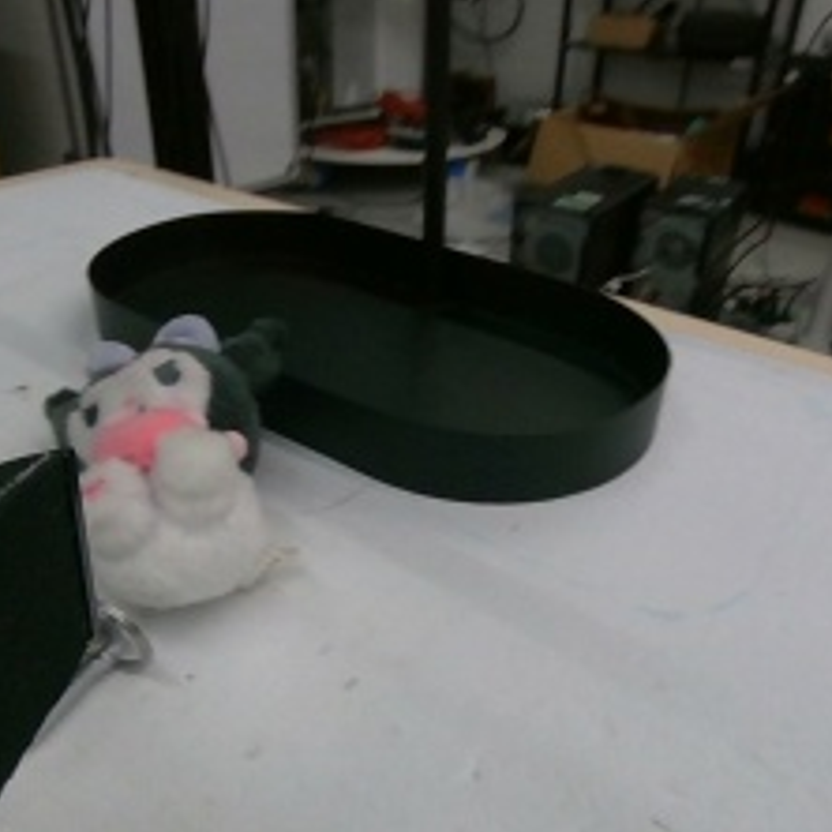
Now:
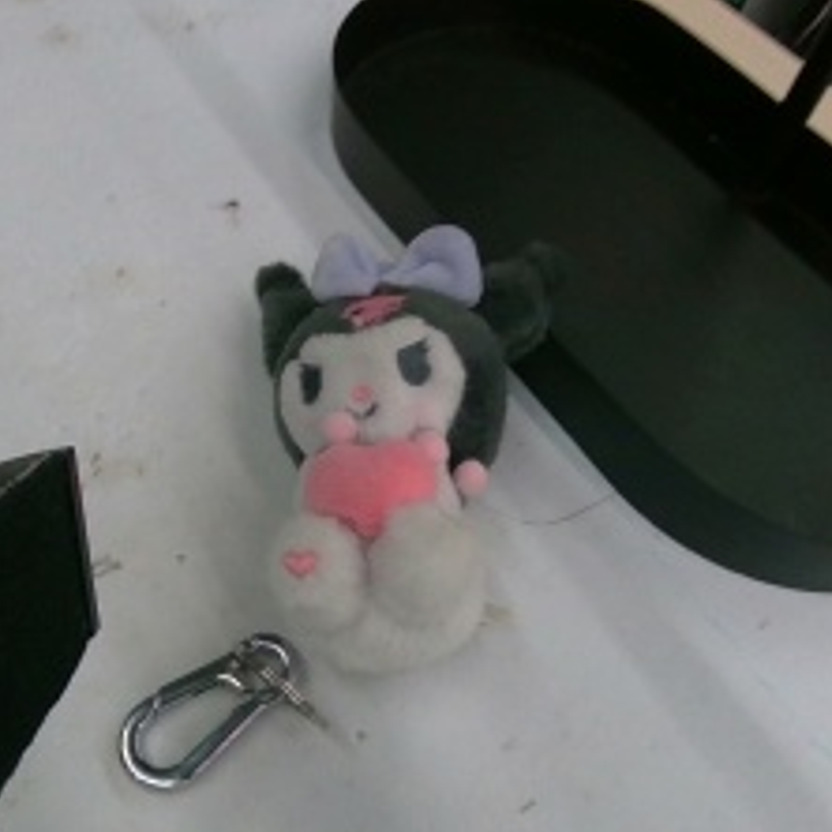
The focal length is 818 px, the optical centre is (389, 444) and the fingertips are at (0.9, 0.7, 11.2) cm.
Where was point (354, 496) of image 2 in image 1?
[130, 441]
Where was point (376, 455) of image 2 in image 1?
[144, 419]
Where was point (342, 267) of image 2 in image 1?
[108, 355]
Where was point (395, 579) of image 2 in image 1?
[170, 476]
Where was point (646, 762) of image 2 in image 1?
[445, 631]
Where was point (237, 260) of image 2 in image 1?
[31, 417]
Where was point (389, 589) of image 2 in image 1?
[169, 488]
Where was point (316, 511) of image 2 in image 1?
[101, 459]
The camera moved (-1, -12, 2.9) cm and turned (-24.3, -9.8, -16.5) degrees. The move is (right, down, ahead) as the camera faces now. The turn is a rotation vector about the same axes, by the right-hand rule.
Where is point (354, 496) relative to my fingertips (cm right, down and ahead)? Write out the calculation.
Match in image 1: (130, 441)
Lens distortion: small
Corrected for the turn = (130, 441) rotated by (24.3, 9.8, 16.5) degrees = (322, 21)
Shift in y = 21 - 496 = -475 px
Pixels from centre = 21 - 444 = -423 px
Depth = (focal length * move down - pixels from centre * move ahead) / shift = (818 * (-12) - (-423) * 2.9) / (-475) = (-9816 - (-1226.7)) / (-475) = -8589.3 / (-475) = 18.1 cm
Right of the camera = (x - centre x) * depth / focal length = (354 - 389) * 18.1 / 818 = -0.8 cm
Down from the camera = (y - centre y) * depth / focal length = (496 - 444) * 18.1 / 818 = 1.2 cm
Offset = (right, down, depth) - fingertips = (-0.8, 1.2, 18.1) - (0.9, 0.7, 11.2) = (-1.7, 0.5, 6.9) cm
Between the fingers? no
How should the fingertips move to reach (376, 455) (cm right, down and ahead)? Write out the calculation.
Match in image 1: (144, 419)
Lens distortion: small
Corrected for the turn = (144, 419) rotated by (24.3, 9.8, 16.5) degrees = (341, -2)
Shift in y = -2 - 455 = -457 px
Pixels from centre = -2 - 444 = -446 px
Depth = (focal length * move down - pixels from centre * move ahead) / shift = (818 * (-12) - (-446) * 2.9) / (-457) = (-9816 - (-1293.4)) / (-457) = -8522.6 / (-457) = 18.6 cm
Right of the camera = (x - centre x) * depth / focal length = (376 - 389) * 18.6 / 818 = -0.3 cm
Down from the camera = (y - centre y) * depth / focal length = (455 - 444) * 18.6 / 818 = 0.3 cm
Offset = (right, down, depth) - fingertips = (-0.3, 0.3, 18.6) - (0.9, 0.7, 11.2) = (-1.2, -0.4, 7.4) cm
Between the fingers? no
